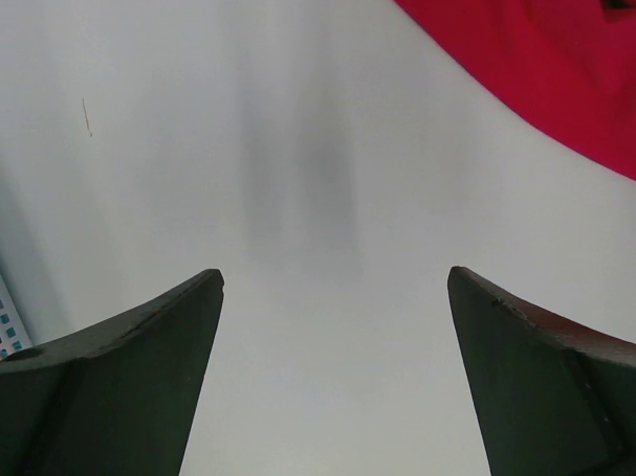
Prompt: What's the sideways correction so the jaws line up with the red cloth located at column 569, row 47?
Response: 13.2 centimeters to the right

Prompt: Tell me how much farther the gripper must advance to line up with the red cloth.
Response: around 14.1 centimeters

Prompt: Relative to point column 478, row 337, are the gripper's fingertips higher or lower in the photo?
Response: higher

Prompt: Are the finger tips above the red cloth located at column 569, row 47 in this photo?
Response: no

